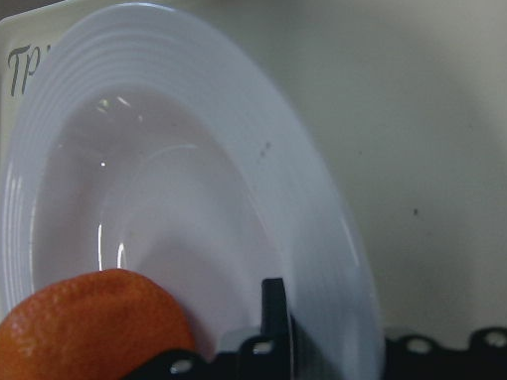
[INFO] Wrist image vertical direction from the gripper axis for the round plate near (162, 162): Up.
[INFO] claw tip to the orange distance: 7.0 centimeters.
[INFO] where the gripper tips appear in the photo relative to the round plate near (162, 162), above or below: Below.
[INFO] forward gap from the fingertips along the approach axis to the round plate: 3.4 centimeters.
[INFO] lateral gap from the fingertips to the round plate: Left 5.2 centimeters.
